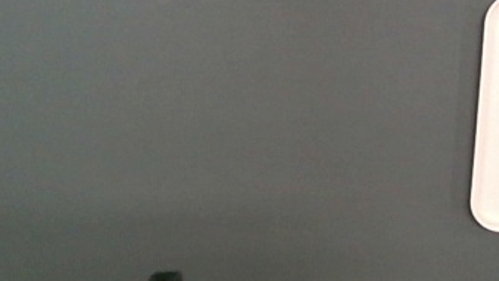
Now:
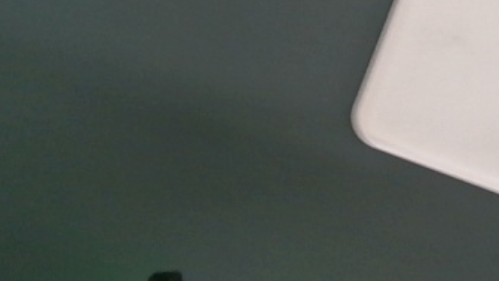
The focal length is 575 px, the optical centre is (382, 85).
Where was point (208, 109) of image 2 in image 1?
[338, 241]
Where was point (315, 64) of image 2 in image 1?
[422, 173]
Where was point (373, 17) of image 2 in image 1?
[460, 116]
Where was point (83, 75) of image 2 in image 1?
[220, 243]
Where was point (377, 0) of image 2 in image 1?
[460, 101]
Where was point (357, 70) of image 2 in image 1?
[459, 167]
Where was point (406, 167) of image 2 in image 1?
out of view
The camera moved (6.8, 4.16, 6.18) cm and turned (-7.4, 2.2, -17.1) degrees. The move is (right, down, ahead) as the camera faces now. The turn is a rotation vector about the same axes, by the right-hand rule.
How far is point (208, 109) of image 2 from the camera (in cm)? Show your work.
In image 1: (338, 241)
Lens distortion: small
With the camera's turn undone = (338, 241) rotated by (7.4, -2.2, 17.1) degrees = (285, 143)
Disparity in x = 285 - 208 = 77 px
Pixels from centre = 285 - 382 = -97 px
Depth = (focal length * move right - pixels from centre * move ahead) / disparity = (575 * 6.8 - (-97) * 6.18) / 77 = (3910 - (-599.46)) / 77 = 4509.46 / 77 = 58.6 cm
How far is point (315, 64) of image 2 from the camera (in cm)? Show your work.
In image 1: (422, 173)
Lens distortion: small
With the camera's turn undone = (422, 173) rotated by (7.4, -2.2, 17.1) degrees = (383, 104)
Disparity in x = 383 - 315 = 68 px
Pixels from centre = 383 - 382 = 1 px
Depth = (focal length * move right - pixels from centre * move ahead) / disparity = (575 * 6.8 - 1 * 6.18) / 68 = (3910 - 6.18) / 68 = 3903.82 / 68 = 57.4 cm
